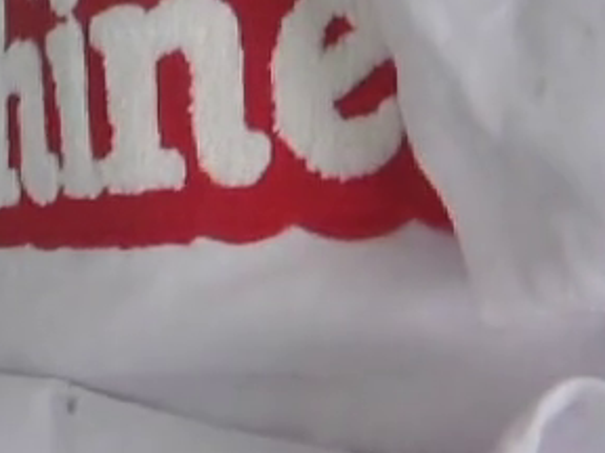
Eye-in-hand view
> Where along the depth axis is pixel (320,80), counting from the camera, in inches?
Roughly 8.9 inches
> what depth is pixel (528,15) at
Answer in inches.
Roughly 7.0 inches
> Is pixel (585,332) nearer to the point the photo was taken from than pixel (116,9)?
Yes
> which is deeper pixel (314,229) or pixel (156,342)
Pixel (156,342)
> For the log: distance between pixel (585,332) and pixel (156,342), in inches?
Roughly 4.7 inches
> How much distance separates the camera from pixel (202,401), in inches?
Roughly 10.2 inches
